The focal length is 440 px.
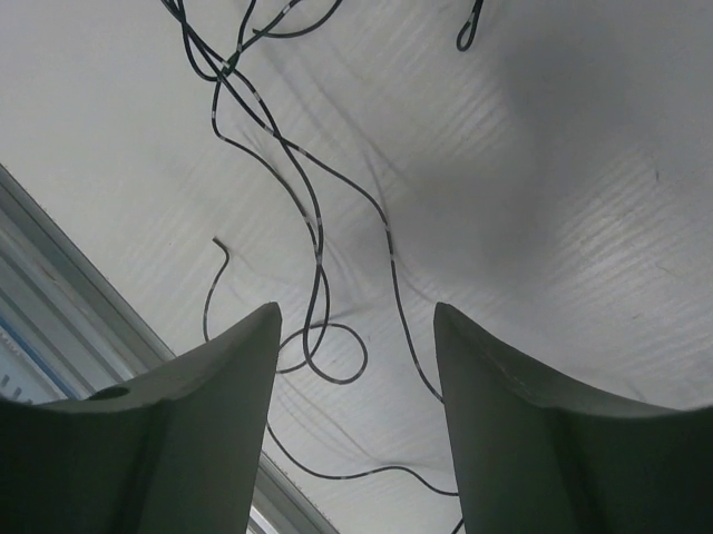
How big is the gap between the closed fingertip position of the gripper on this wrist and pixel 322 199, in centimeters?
5.7

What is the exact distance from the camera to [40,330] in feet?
0.889

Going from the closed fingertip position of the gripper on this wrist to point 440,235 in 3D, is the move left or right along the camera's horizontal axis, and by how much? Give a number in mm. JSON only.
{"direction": "right", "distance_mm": 33}

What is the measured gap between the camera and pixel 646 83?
0.432ft

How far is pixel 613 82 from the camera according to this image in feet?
0.440

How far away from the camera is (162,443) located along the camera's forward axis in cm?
6.2

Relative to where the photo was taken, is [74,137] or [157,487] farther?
[74,137]

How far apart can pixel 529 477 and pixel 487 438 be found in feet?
0.074

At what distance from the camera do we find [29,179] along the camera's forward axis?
23.0 centimetres

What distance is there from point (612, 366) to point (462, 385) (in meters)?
0.088

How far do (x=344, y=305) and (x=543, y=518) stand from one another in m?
0.131

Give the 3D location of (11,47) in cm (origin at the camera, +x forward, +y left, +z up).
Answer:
(20.3, 16.4, 10.5)

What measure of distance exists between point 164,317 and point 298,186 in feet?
0.366

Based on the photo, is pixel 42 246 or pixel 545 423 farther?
pixel 42 246

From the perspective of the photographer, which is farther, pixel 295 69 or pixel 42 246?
pixel 42 246

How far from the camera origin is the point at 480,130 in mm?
151

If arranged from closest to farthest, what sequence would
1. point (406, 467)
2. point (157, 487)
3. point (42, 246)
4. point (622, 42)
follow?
point (157, 487), point (622, 42), point (406, 467), point (42, 246)

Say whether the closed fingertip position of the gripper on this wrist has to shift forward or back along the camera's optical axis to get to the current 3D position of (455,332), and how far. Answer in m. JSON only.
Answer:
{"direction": "back", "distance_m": 0.028}

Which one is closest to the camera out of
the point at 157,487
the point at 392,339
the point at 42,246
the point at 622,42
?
the point at 157,487

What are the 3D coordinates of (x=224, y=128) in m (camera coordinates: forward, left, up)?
(0.182, 0.056, 0.060)

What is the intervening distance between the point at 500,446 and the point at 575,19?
128 millimetres

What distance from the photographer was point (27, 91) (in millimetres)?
210

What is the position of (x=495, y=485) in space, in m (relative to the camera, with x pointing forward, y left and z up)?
(0.085, -0.027, -0.043)

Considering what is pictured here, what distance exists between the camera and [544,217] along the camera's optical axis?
0.153 metres

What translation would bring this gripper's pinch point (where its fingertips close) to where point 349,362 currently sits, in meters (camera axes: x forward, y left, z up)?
(0.052, 0.003, -0.025)

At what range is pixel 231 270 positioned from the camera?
0.206m

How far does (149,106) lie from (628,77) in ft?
0.607
